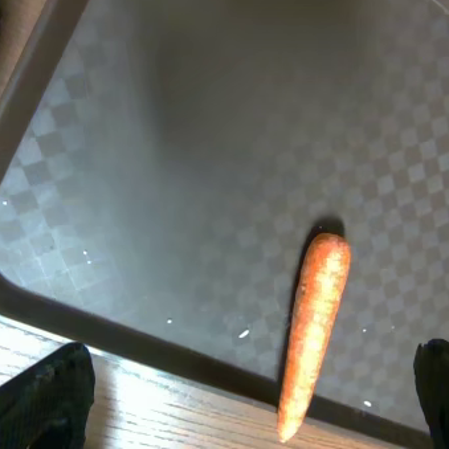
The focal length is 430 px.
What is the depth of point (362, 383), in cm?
31.6
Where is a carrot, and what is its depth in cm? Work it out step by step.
Pixel: (325, 269)
Endpoints: (290, 335), (327, 342)
Apparent size = √((327 − 290)² + (342 − 335)²) = 38 px
True size ≈ 2.3 cm
Distance from the camera = focal length × true size ÷ apparent size = 430 × 2.3 ÷ 38 = 26.0 cm
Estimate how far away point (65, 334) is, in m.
0.24
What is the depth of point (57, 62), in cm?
22.7
